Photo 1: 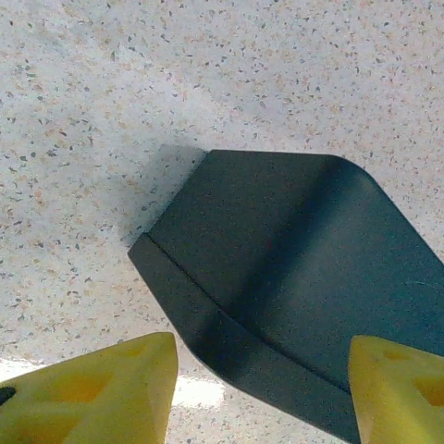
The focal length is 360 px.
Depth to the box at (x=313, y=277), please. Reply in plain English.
Maybe 10.7 cm.

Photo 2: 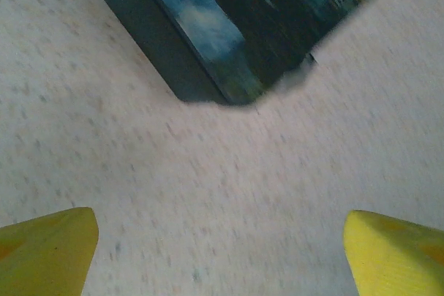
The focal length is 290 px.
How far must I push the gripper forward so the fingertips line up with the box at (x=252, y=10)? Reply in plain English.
Close to 7.4 cm.

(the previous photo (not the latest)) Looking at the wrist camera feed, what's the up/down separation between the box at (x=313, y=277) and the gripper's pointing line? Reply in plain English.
Approximately 0.9 cm up.

